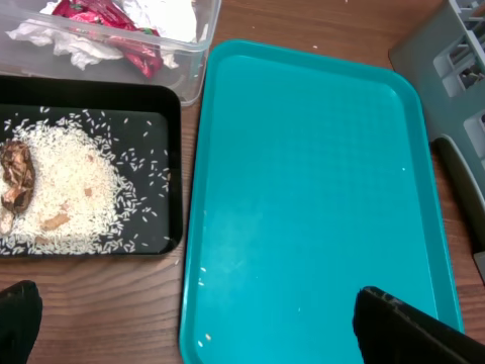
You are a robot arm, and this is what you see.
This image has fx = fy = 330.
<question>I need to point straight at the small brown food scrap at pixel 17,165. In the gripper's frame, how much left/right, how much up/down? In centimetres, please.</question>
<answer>left by 18 cm and down by 5 cm</answer>
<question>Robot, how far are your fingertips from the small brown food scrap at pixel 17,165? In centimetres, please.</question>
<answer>29 cm</answer>
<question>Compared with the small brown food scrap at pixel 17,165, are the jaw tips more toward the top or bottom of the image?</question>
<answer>bottom</answer>
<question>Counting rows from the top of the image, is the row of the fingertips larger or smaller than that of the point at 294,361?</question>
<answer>smaller</answer>
